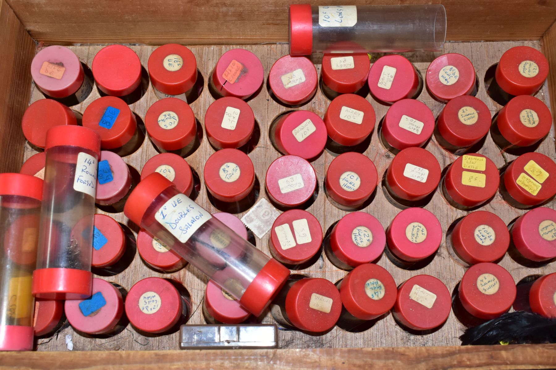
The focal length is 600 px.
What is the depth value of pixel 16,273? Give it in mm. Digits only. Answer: 312
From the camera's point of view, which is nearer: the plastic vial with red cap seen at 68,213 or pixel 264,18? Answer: plastic vial with red cap seen at 68,213
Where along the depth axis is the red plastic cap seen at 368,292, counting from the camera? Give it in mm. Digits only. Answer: 323
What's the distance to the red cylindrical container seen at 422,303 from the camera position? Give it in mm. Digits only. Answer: 327
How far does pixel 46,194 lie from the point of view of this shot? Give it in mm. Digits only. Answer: 322
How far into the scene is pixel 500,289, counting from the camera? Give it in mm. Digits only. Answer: 328
